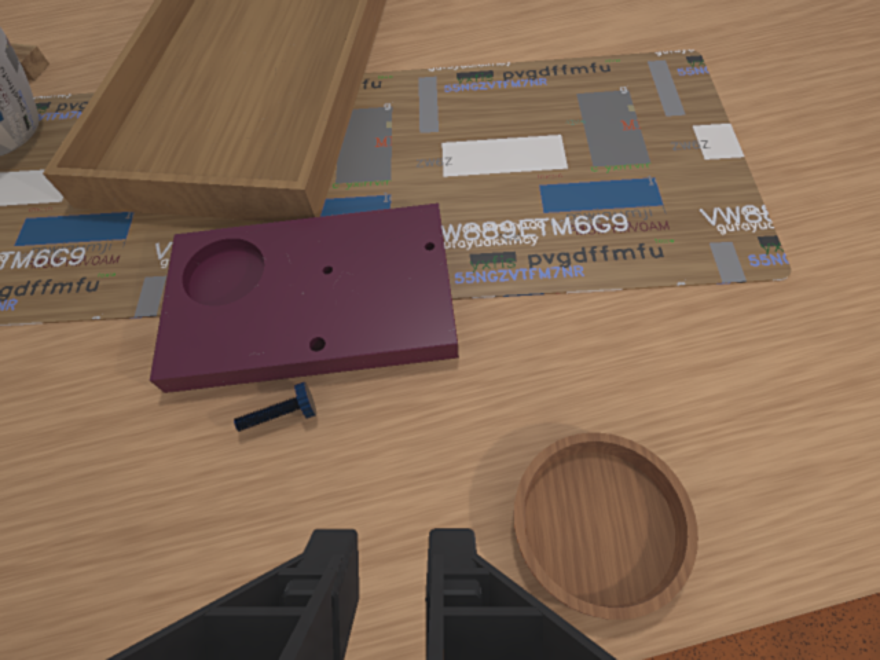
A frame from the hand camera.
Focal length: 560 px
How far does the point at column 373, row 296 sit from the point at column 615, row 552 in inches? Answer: Around 7 in.
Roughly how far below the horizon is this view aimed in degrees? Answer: Around 60°.
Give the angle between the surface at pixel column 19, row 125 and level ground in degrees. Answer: Around 70°.
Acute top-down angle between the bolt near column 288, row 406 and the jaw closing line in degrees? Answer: Around 21°.
